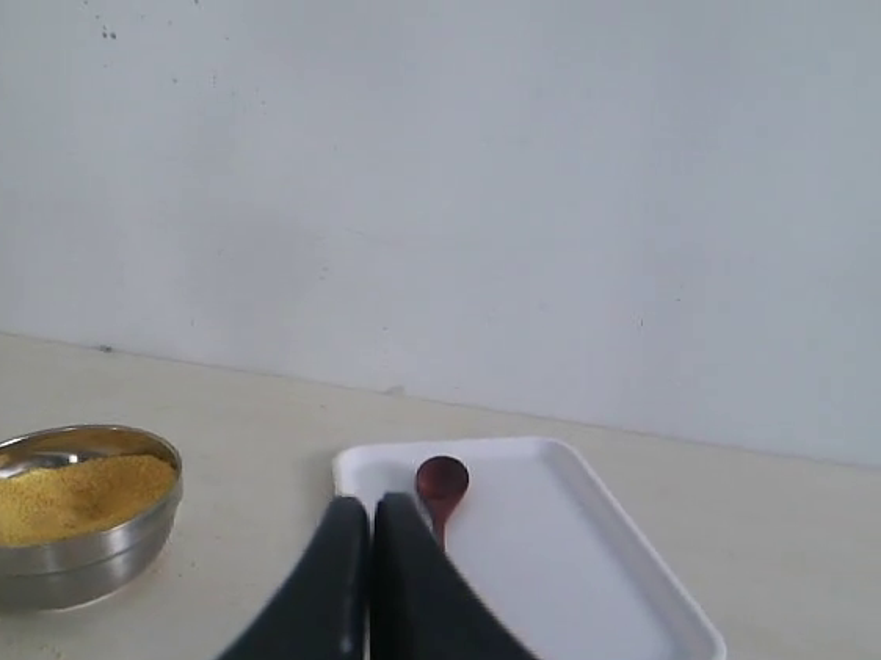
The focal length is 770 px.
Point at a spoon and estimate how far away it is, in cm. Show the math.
Position in the image: (439, 478)
Edges: (416, 490), (455, 505)
Size in the image = sqrt((455 - 416)**2 + (505 - 490)**2) = 42 px
Physical size ~ 3.1 cm
Depth = focal length * physical size / size in the image = 770 * 3.1 / 42 = 56.8 cm
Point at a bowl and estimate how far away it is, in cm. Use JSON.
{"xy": [74, 571], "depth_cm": 41.7}
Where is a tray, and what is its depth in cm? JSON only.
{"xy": [541, 540], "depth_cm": 53.1}
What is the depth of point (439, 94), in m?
0.628
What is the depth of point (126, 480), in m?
0.506
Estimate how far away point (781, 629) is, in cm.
45.6
